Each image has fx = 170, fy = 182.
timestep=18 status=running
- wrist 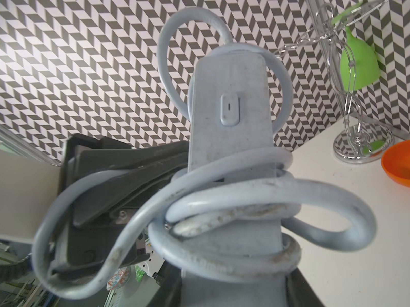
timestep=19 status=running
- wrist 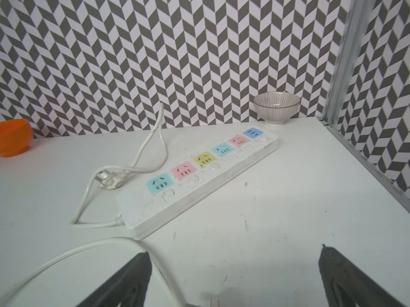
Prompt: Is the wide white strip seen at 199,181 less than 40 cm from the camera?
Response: yes

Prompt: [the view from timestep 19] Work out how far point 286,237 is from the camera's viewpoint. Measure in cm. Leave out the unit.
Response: 21.7

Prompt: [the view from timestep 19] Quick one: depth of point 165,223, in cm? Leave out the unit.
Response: 25.7

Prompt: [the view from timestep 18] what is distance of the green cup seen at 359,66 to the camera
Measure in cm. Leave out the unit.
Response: 40.0

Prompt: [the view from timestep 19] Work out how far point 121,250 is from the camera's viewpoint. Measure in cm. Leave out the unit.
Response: 22.7

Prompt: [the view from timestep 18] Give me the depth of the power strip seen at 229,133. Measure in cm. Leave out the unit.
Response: 8.1

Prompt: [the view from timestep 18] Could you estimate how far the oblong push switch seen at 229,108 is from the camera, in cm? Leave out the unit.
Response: 8.4

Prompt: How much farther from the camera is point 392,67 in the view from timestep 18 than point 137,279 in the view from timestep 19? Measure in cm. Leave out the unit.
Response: 28.2

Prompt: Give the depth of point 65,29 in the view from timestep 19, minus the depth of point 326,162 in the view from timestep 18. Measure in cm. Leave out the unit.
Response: -11.3

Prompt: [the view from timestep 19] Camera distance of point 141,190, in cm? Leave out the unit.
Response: 27.5

